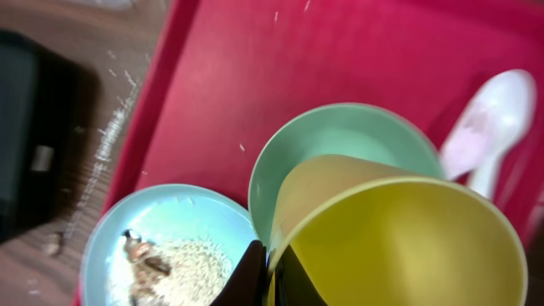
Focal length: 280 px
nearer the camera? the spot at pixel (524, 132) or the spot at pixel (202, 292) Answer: The spot at pixel (524, 132)
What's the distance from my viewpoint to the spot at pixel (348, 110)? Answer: 16.9cm
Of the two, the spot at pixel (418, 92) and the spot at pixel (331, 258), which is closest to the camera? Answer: The spot at pixel (331, 258)
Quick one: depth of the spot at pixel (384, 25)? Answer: 20.5cm
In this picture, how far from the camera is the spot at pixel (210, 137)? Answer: 23.3cm
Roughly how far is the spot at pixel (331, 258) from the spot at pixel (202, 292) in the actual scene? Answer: 13.9cm
